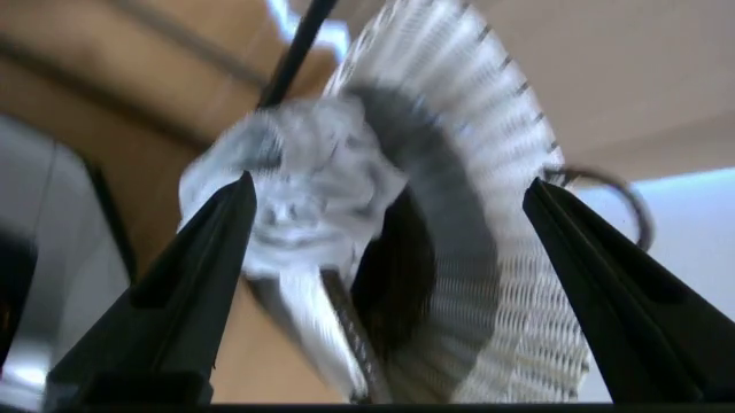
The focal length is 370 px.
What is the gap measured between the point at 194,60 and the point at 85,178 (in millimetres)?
338

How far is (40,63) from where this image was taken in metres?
0.565

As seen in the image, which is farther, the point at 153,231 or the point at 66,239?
the point at 153,231

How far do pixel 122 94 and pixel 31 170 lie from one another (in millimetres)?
256

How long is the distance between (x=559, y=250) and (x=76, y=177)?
47.4cm

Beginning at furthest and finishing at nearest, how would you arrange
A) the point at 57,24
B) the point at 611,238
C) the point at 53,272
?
the point at 57,24 → the point at 53,272 → the point at 611,238

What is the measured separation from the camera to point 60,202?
408mm

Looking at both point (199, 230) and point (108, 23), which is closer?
point (199, 230)

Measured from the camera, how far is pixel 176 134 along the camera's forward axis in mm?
641

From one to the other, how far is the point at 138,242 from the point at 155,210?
0.194ft

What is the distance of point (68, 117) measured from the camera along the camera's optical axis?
578mm

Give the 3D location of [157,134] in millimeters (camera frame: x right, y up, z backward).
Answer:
(-350, 123, -629)

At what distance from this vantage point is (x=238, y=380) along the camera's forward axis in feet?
2.205

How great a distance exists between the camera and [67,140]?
22.78 inches

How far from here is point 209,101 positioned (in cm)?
66.3

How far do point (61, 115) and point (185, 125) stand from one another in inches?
6.94

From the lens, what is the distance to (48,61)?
56.9 centimetres

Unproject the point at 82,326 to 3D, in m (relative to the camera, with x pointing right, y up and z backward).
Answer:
(-0.313, -0.133, -0.410)

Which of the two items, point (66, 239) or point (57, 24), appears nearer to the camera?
point (66, 239)

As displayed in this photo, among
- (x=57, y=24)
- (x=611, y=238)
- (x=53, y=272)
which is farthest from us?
(x=57, y=24)

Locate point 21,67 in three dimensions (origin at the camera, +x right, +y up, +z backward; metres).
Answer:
(-0.516, 0.211, -0.556)

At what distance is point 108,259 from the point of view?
0.420 m

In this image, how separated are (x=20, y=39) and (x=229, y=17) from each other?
1.021 ft
